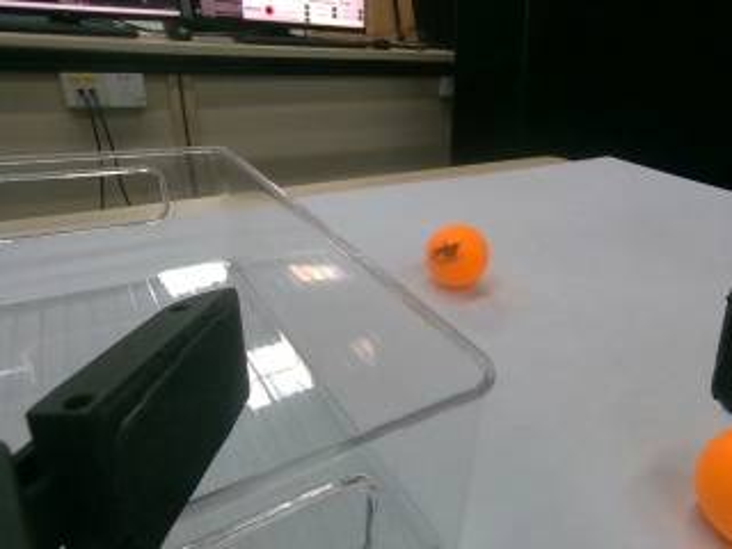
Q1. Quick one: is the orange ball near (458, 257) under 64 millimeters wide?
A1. Yes

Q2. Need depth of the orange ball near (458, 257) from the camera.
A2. 0.302 meters

